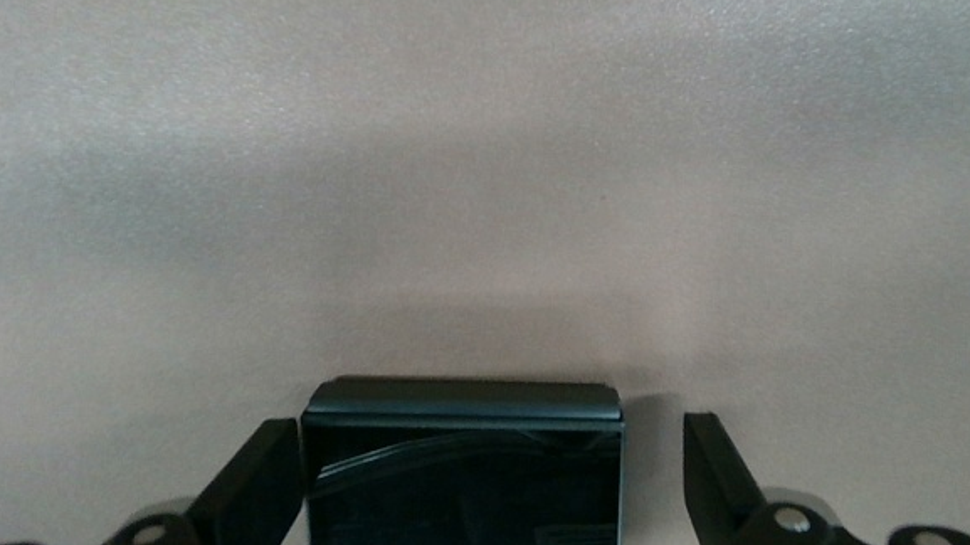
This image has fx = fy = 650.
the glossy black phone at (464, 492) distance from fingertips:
0.02 m.
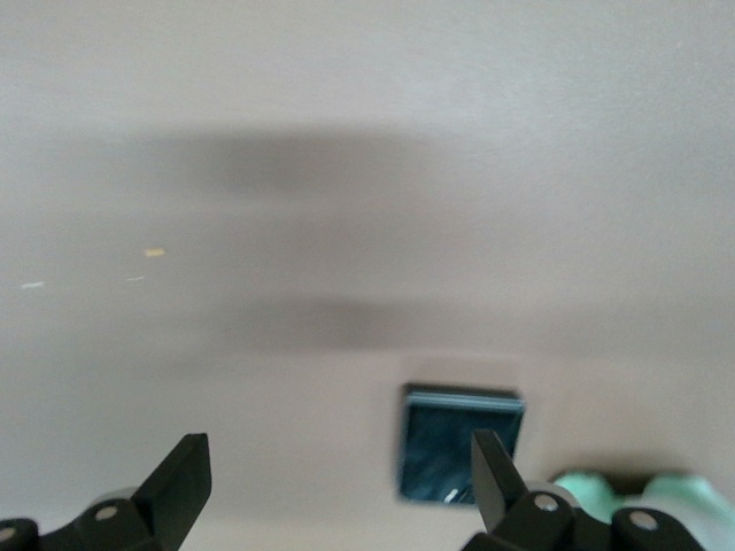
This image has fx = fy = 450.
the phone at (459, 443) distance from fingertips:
0.14 m.
